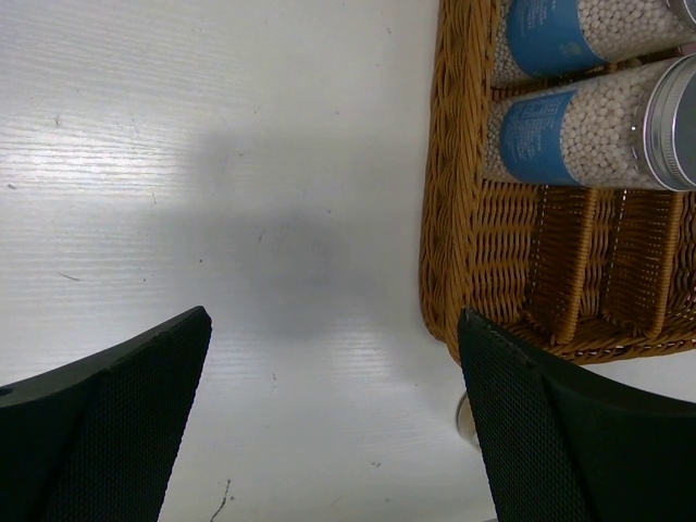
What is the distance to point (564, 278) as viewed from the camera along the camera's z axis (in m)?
0.31

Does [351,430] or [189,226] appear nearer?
[189,226]

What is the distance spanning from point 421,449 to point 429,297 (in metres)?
0.14

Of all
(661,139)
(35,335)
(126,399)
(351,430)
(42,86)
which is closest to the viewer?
(126,399)

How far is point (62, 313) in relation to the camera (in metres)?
0.26

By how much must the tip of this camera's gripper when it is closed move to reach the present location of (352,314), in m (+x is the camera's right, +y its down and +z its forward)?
(0.010, 0.020, 0.167)

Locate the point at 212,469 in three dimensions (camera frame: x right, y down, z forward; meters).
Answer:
(-0.098, 0.148, 0.307)

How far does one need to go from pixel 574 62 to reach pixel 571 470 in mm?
237

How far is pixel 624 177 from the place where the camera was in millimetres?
204

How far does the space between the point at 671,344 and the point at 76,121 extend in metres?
0.46

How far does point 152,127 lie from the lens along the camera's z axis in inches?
9.84

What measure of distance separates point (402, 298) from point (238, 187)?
0.476 ft

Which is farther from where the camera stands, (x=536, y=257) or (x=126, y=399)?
(x=536, y=257)

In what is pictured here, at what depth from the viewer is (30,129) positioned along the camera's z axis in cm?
23.1

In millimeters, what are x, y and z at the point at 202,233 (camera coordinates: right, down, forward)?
(-92, -20, 271)

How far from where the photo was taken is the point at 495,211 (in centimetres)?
32.9

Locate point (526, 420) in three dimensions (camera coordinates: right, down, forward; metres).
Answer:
(0.037, 0.032, 0.089)

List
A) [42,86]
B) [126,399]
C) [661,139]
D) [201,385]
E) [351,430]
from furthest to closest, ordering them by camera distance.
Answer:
[351,430] → [201,385] → [42,86] → [661,139] → [126,399]

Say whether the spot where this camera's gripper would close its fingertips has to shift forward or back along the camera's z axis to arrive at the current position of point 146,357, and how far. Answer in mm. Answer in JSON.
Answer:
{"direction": "back", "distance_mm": 46}

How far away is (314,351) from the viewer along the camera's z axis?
12.32 inches

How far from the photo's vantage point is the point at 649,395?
0.08 metres

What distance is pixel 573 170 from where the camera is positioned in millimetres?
226

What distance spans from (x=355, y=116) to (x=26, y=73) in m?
0.19

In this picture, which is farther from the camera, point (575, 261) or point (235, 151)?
point (575, 261)

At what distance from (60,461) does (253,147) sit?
0.23 m

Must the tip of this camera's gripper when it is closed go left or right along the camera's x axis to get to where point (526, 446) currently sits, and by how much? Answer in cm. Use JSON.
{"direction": "right", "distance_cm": 4.4}

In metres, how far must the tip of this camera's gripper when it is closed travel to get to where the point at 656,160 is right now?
0.15
